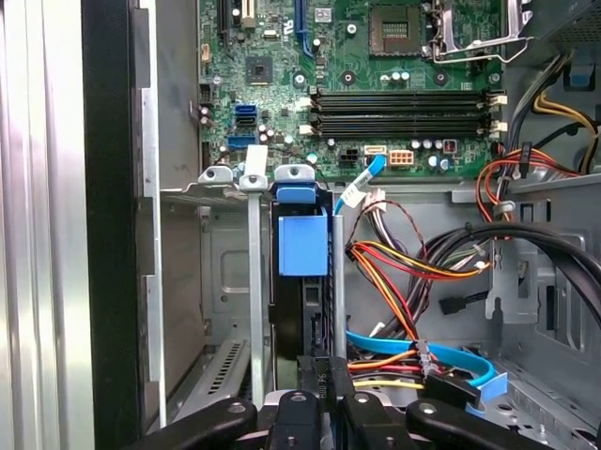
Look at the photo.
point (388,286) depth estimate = 0.252 m
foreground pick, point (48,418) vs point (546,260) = point (48,418)
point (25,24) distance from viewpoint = 0.145 m
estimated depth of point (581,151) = 0.312 m
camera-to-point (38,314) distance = 0.149 m
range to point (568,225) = 0.231 m
